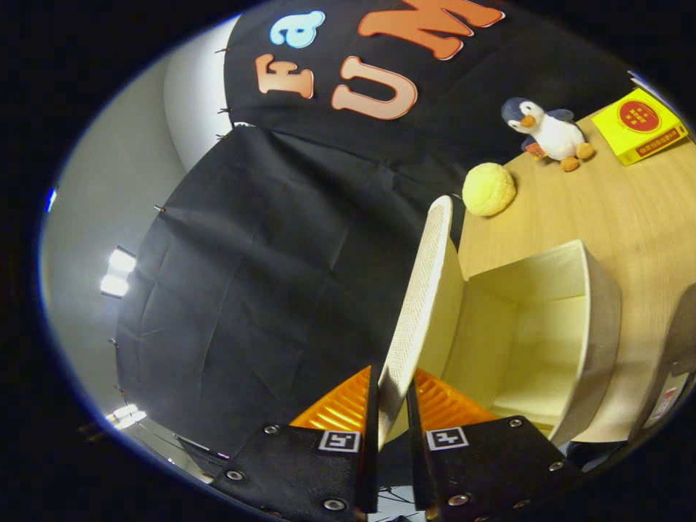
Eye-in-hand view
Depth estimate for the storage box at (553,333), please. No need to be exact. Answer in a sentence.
It's roughly 25cm from the lens.

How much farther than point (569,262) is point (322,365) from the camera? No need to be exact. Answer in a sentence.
The gap is 64cm.

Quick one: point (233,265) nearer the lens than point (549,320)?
No.

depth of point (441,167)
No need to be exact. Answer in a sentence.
The depth is 101cm.

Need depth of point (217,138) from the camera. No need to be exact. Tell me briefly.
Estimated at 123cm.

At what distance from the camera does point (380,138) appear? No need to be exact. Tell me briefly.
Estimated at 96cm.

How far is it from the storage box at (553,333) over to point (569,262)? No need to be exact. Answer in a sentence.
It comes to 16cm.

